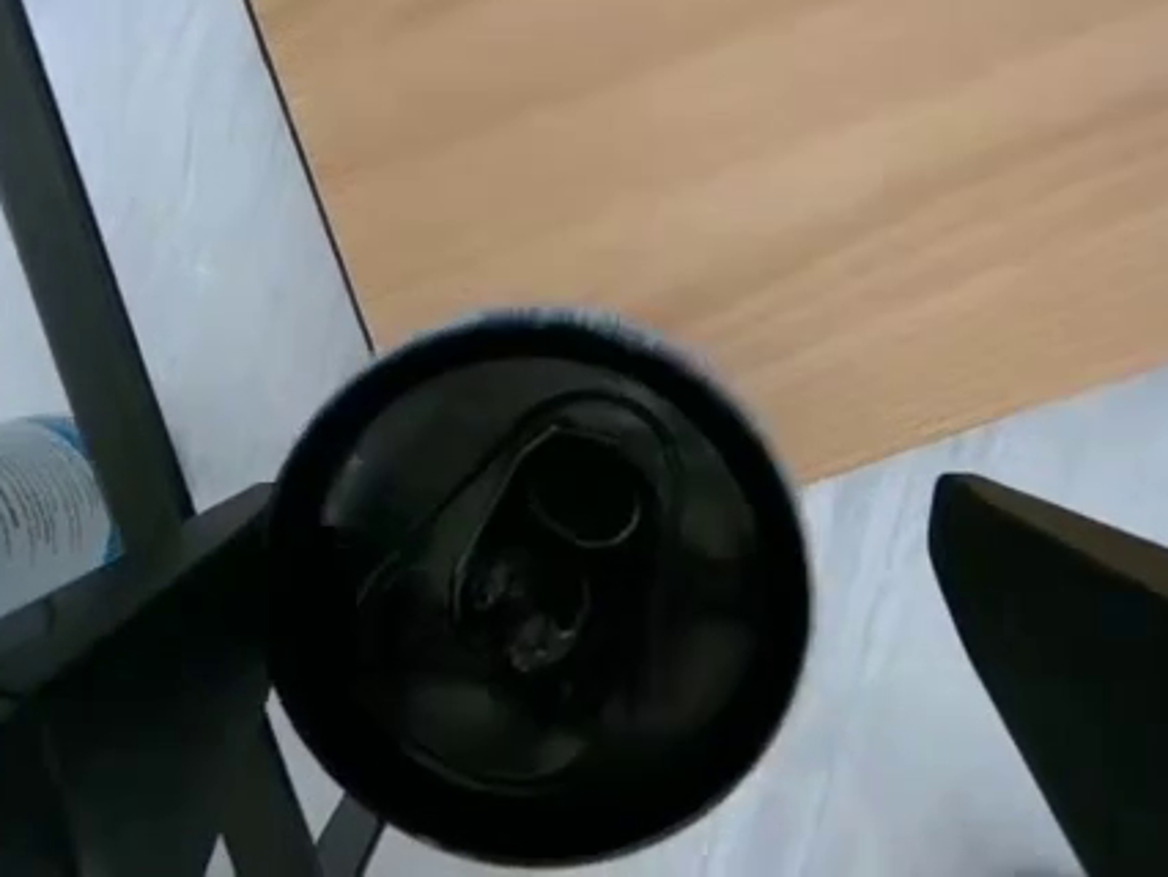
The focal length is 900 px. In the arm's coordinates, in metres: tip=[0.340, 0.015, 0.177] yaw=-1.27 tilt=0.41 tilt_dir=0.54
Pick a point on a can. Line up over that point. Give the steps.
Can: pixel (533, 587)
Going straight down, the gripper lands at: (615, 541)
Offset right in the picture ≈ -0.007 m
Offset up in the picture ≈ -0.001 m
Picture right, in the arm's axes = (cos(yaw), sin(yaw)) = (cos(-1.27), sin(-1.27)) = (0.296, -0.955)
Picture up, in the arm's axes = (-sin(yaw), cos(yaw)) = (0.955, 0.296)
Move = offset right × picture right + offset up × picture up = -0.007 × (0.296, -0.955) + (-0.001) × (0.955, 0.296) = (-0.003, 0.006) m
Target = tip + move = (0.340, 0.015) + (-0.003, 0.006) = (0.337, 0.021) m
Length of the move = √((-0.003)² + 0.006²) = 0.007 m
Lined up before the move (within 0.02 m)? 0.007 < 0.02, so yes
